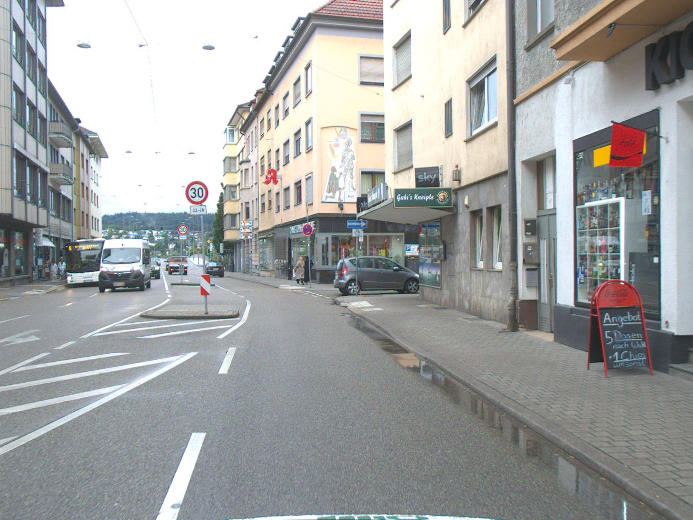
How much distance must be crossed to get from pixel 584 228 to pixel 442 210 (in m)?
7.87

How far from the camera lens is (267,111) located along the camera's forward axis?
5896 cm

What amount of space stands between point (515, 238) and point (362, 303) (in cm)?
1059

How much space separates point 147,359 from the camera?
10.7m

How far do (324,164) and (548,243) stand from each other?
27191mm

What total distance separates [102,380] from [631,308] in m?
6.51

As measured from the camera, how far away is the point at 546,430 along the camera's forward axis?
635cm

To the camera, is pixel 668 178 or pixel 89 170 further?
pixel 89 170

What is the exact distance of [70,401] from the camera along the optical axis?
7524 millimetres

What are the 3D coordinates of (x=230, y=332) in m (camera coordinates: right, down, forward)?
(-2.44, 1.44, 14.65)

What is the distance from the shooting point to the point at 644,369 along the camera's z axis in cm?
801

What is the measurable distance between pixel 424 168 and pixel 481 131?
15.2 ft

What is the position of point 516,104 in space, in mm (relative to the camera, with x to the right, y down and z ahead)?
(3383, -2937, 13922)

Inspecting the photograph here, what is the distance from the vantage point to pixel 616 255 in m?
10.3

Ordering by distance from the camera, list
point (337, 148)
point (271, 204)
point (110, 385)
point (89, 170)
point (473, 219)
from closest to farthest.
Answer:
1. point (110, 385)
2. point (473, 219)
3. point (337, 148)
4. point (271, 204)
5. point (89, 170)

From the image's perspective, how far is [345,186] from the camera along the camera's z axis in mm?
40124

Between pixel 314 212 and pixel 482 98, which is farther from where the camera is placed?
pixel 314 212

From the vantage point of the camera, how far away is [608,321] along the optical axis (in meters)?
8.65

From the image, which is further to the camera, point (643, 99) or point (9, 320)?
point (9, 320)

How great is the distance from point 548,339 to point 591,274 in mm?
1862

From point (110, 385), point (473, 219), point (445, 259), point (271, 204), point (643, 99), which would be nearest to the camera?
point (110, 385)

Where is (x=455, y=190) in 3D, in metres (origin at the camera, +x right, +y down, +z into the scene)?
(2.96, -1.80, 18.94)

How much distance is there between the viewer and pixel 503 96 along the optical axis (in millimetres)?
14904
